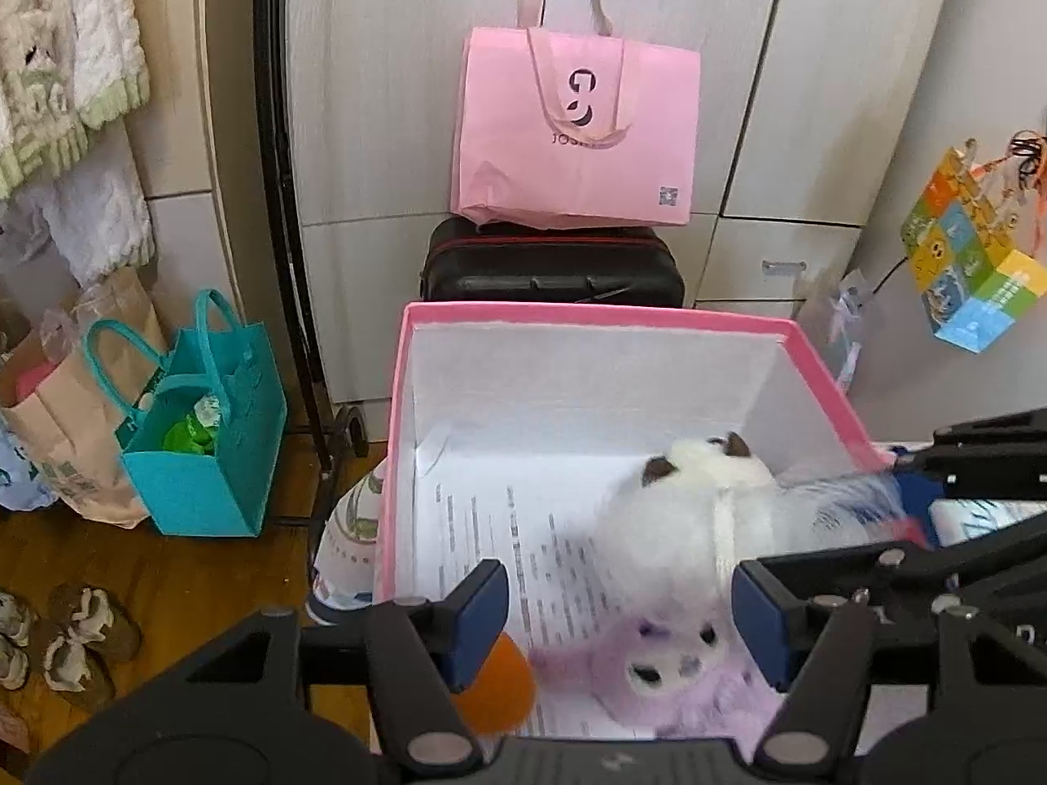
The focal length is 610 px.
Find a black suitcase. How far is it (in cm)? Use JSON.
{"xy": [500, 260], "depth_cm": 76.3}
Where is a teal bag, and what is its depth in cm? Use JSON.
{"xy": [210, 496], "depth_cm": 69.8}
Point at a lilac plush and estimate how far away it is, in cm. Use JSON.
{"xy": [681, 683], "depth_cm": 23.8}
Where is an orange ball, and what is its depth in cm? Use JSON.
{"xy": [500, 698], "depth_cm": 22.5}
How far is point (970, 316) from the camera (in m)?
0.765
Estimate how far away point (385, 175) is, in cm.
79.4
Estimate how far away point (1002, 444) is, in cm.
18.5
